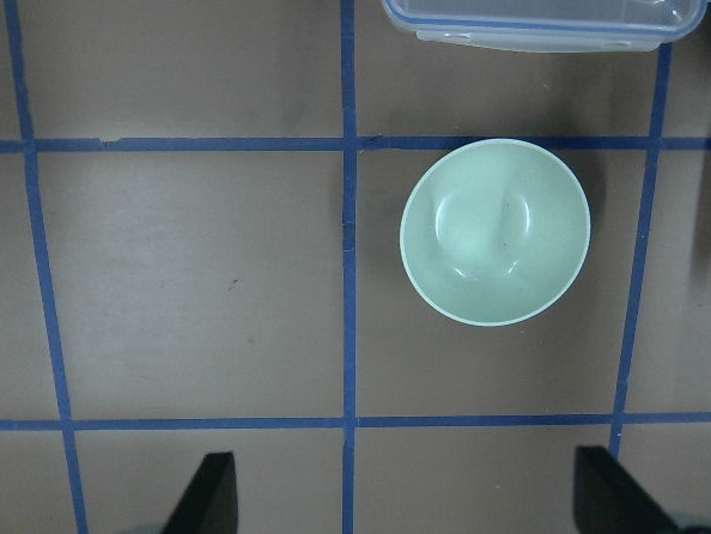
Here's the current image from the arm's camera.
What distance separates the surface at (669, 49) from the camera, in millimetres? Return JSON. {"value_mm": 414}
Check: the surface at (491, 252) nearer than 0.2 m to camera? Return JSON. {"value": false}
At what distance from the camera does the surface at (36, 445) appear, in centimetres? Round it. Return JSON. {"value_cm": 49}
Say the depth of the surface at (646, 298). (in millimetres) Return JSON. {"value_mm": 463}
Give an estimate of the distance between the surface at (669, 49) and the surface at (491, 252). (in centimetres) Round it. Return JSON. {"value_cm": 20}
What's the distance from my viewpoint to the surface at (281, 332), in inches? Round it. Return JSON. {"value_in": 18}
